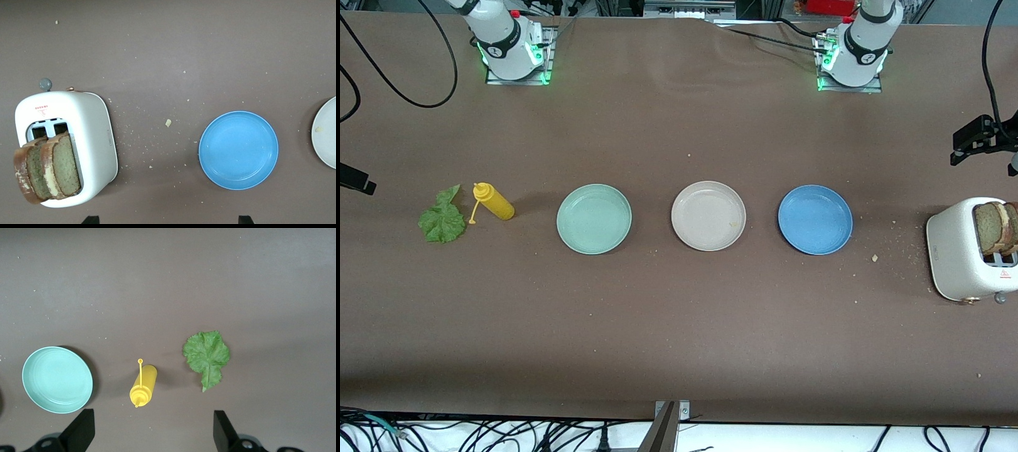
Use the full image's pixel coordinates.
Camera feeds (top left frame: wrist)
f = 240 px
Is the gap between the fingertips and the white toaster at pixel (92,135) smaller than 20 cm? no
